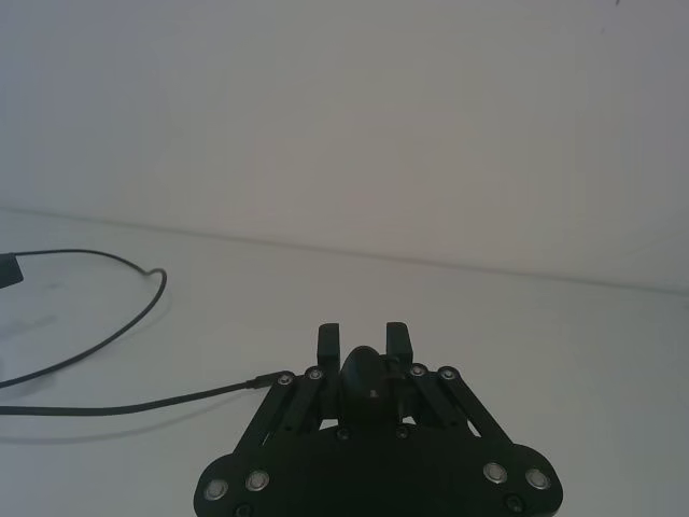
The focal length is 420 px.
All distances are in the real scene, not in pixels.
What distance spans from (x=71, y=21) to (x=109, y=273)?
331mm

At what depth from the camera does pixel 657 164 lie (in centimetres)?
52.0

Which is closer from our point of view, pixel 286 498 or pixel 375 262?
pixel 286 498

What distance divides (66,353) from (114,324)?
56 millimetres

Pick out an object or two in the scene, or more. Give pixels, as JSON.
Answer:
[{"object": "cable", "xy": [163, 283]}]

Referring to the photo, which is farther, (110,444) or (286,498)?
(110,444)

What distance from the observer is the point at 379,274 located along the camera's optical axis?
0.596 meters

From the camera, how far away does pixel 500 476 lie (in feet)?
0.327

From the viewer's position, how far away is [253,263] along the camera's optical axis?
1.988 ft

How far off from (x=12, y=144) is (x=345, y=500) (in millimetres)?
802

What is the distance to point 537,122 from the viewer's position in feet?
1.685

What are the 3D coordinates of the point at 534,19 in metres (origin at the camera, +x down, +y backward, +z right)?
(-0.262, -0.459, 0.206)

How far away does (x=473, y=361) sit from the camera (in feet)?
1.499

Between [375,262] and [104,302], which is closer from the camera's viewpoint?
[104,302]

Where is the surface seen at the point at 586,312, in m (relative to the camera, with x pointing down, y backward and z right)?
(0.071, -0.546, 0.311)

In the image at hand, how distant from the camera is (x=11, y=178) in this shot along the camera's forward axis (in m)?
0.690

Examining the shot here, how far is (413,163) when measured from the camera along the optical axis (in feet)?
1.849

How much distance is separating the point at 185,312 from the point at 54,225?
337mm
